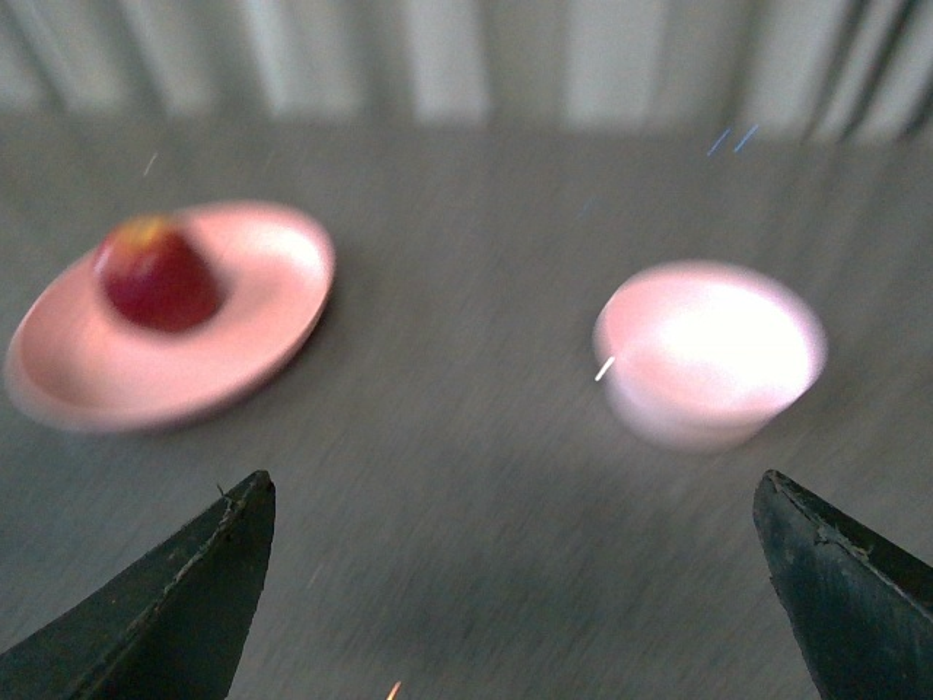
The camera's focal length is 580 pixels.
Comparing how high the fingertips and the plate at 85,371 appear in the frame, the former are lower.
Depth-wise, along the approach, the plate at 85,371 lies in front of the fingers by 25.9 centimeters.
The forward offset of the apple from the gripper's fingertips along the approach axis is 28.1 centimeters.
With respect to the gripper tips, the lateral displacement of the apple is 21.5 centimeters left.
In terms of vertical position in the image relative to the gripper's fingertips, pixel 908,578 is further down.
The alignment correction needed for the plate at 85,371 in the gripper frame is 27.0 centimeters left and 13.6 centimeters down.
